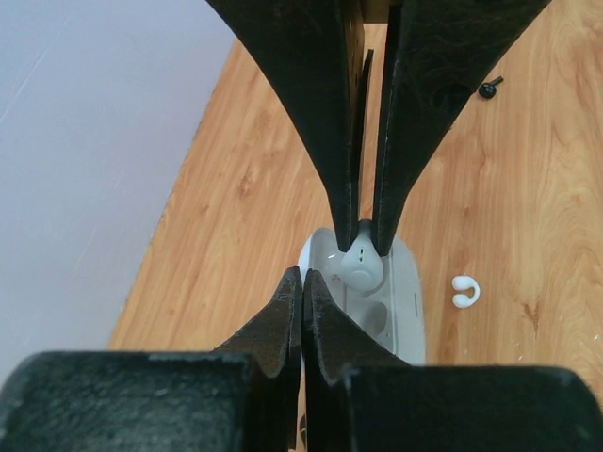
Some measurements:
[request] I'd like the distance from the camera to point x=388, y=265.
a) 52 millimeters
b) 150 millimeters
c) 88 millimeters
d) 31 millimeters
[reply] b
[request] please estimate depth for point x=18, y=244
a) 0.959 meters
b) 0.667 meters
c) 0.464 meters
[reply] c
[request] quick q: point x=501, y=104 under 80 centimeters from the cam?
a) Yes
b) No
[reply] a
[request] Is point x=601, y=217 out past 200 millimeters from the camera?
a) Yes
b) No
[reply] a
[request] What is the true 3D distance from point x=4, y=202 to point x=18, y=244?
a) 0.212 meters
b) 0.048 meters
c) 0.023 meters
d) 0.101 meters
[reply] b
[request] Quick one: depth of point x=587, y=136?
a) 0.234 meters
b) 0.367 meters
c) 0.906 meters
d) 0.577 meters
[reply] b
